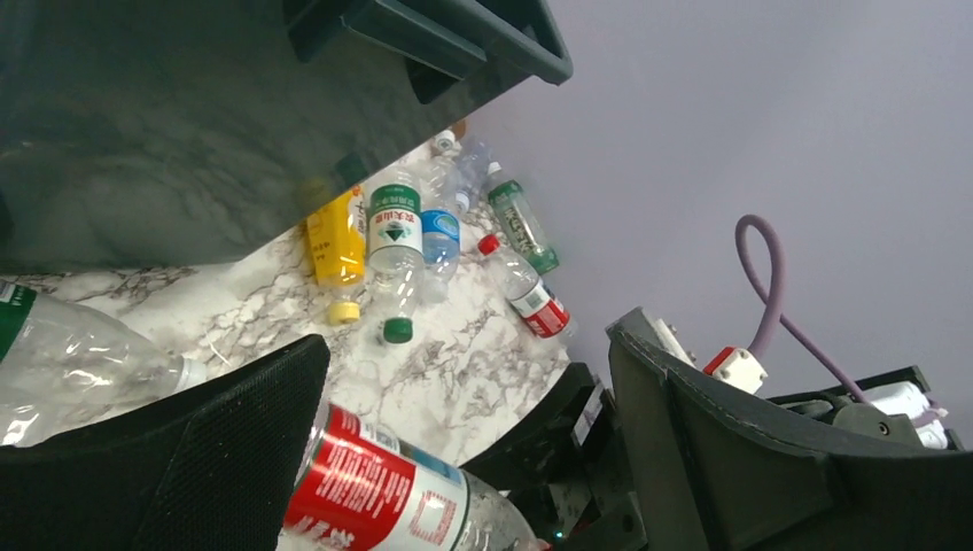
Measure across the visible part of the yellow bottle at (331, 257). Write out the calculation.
Real size ≈ 5.3 cm
Opposite edges: (312, 260), (364, 253)
Size in the image = √((364 - 312)² + (260 - 253)²) = 52 px
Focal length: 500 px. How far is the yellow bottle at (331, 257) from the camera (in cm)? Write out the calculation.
Depth = focal length × real size / size in the image = 500 × 5.3 / 52 = 51.0 cm
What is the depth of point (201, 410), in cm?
8.6
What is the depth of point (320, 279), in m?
0.510
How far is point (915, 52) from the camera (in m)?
0.627
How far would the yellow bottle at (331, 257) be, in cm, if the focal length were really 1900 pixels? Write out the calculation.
Depth = focal length × real size / size in the image = 1900 × 5.3 / 52 = 193.7 cm
